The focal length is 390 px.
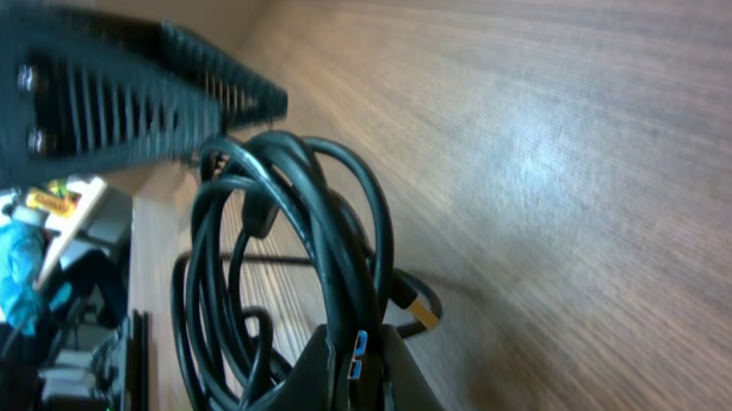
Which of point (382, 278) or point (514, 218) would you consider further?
point (514, 218)

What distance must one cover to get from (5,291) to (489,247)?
7.704ft

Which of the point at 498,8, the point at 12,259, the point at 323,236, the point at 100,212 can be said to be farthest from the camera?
the point at 100,212

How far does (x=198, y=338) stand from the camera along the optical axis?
0.166 m

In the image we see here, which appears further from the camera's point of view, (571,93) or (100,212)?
(100,212)

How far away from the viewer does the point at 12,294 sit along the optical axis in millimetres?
1751

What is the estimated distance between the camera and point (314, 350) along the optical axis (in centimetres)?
7.6

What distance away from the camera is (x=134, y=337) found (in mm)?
459

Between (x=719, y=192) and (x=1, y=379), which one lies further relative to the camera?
(x=1, y=379)

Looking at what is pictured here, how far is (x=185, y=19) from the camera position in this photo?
2.228 feet

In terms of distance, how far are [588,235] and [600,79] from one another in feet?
0.298

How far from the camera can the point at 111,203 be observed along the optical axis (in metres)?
2.009

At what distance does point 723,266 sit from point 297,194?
163mm

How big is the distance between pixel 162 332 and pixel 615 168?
1.561 ft

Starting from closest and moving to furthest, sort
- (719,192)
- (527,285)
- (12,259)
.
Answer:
(719,192) → (527,285) → (12,259)

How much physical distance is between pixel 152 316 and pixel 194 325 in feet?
1.282

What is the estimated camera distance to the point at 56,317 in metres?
1.915

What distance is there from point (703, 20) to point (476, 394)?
213 mm

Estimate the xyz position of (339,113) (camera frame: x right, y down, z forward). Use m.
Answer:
(-0.026, -0.090, 0.379)

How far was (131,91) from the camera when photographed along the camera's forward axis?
127 mm

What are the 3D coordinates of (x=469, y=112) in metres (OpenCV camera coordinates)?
(0.071, -0.064, 0.266)

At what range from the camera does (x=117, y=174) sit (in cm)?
76.8

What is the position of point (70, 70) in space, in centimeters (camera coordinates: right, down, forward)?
(-9.7, -4.4, 12.4)
